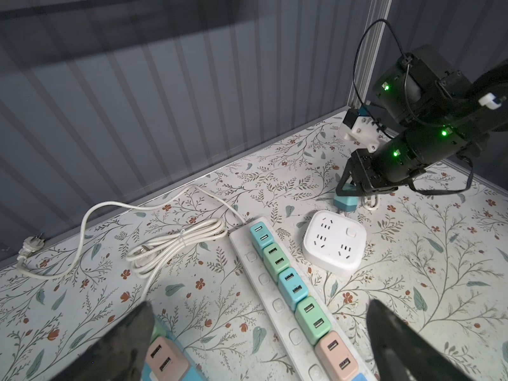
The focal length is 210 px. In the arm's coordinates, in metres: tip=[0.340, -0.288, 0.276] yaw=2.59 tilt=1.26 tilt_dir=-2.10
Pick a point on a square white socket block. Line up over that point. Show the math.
Square white socket block: pixel (336, 236)
Spot straight below the gripper: below the image
Gap right in the image ≈ 0.123 m
Gap up in the image ≈ 0.181 m
Image right, in the arm's axes = (cos(yaw), sin(yaw)) = (cos(2.59), sin(2.59)) = (-0.852, 0.524)
Image up, in the arm's axes = (-sin(yaw), cos(yaw)) = (-0.524, -0.852)
Move = gap right × image right + gap up × image up = 0.123 × (-0.852, 0.524) + 0.181 × (-0.524, -0.852) = (-0.200, -0.090) m
Target = tip + move = (0.340, -0.288) + (-0.200, -0.090) = (0.140, -0.378) m
Length of the move = √((-0.200)² + (-0.090)²) = 0.219 m
Already lined up (within 0.02 m)? 0.219 ≥ 0.02, so no
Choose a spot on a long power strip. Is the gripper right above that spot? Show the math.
Long power strip: pixel (298, 347)
Spot straight below the gripper: below the image
Gap right in the image ≈ 0.035 m
Gap up in the image ≈ 0.032 m
Image right, in the arm's axes = (cos(yaw), sin(yaw)) = (cos(2.59), sin(2.59)) = (-0.852, 0.524)
Image up, in the arm's axes = (-sin(yaw), cos(yaw)) = (-0.524, -0.852)
Move = gap right × image right + gap up × image up = 0.035 × (-0.852, 0.524) + 0.032 × (-0.524, -0.852) = (-0.047, -0.009) m
Target = tip + move = (0.340, -0.288) + (-0.047, -0.009) = (0.293, -0.297) m
Length of the move = √((-0.047)² + (-0.009)²) = 0.048 m
Lined up (within 0.02 m)? 0.048 ≥ 0.02, so no
